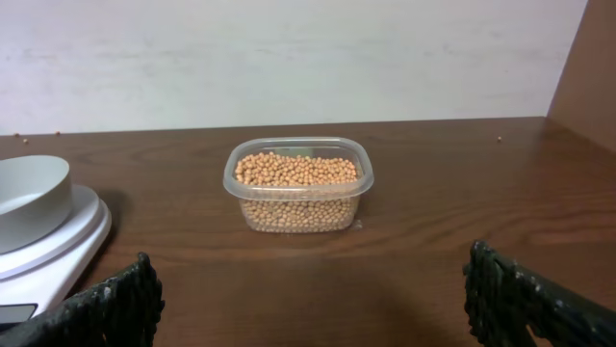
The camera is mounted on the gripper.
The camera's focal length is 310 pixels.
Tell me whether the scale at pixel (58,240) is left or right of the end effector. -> left
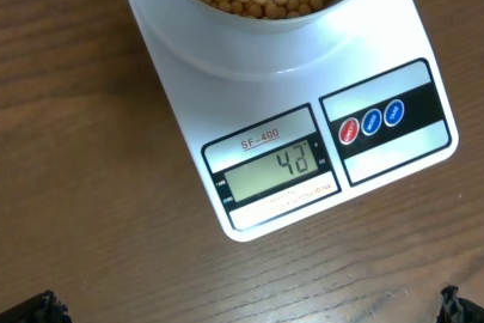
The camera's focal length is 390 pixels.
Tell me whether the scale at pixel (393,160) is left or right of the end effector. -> right
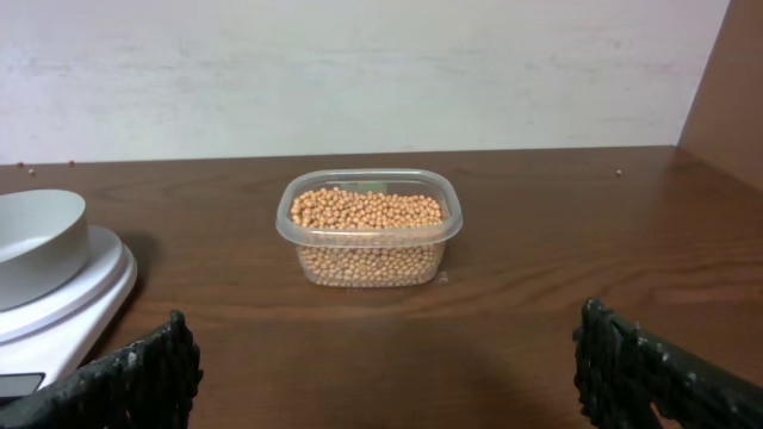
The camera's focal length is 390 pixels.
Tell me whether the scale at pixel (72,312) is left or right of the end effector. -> left
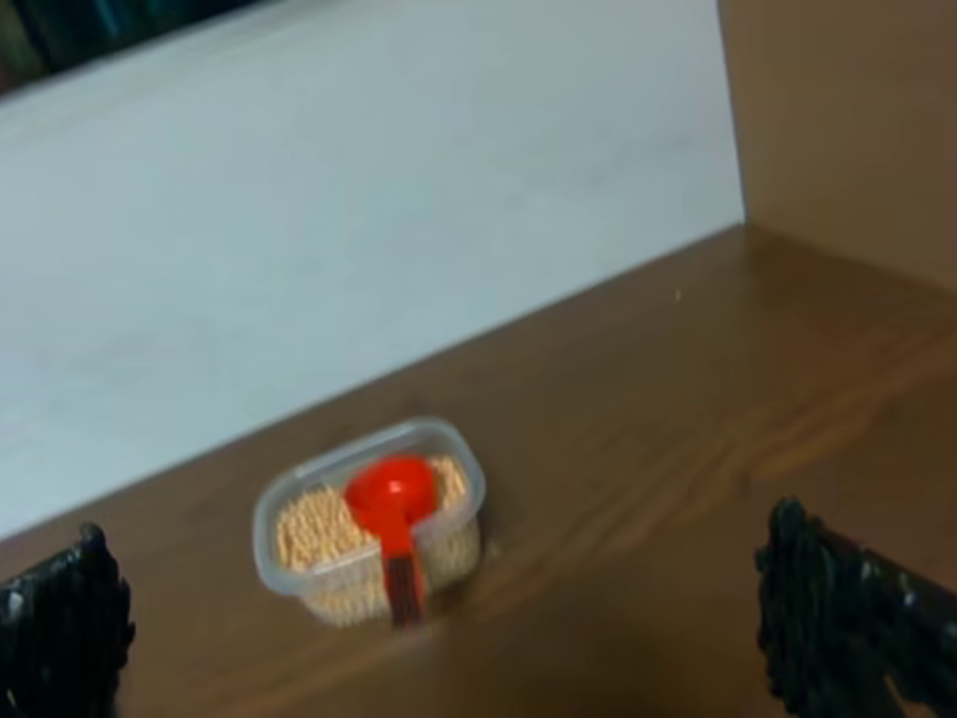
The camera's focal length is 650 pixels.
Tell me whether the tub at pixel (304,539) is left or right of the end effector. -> left
